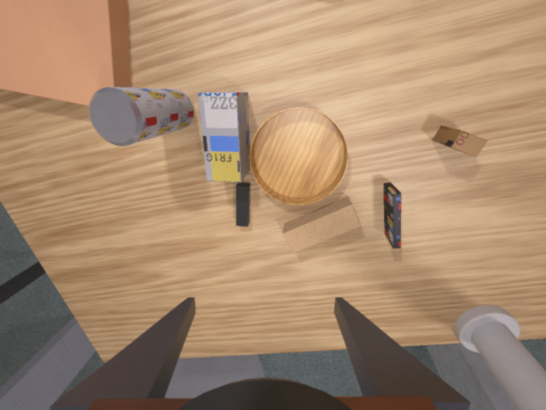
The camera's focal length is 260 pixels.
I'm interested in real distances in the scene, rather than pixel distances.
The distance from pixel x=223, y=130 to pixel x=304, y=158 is 12.2 centimeters.
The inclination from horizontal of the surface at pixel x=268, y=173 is 0°.
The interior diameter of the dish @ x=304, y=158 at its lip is 12.8 centimeters.
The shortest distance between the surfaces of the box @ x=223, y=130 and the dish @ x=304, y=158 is 0.4 centimeters.
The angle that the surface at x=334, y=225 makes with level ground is 0°.
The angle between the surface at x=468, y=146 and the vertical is 90°.
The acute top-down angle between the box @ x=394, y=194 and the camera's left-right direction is 80°.
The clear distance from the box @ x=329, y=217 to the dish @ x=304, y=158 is 2.1 centimeters.
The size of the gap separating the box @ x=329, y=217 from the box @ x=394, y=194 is 3.8 centimeters.
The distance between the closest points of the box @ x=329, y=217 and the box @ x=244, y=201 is 5.5 centimeters.
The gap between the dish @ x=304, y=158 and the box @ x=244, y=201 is 1.7 centimeters.
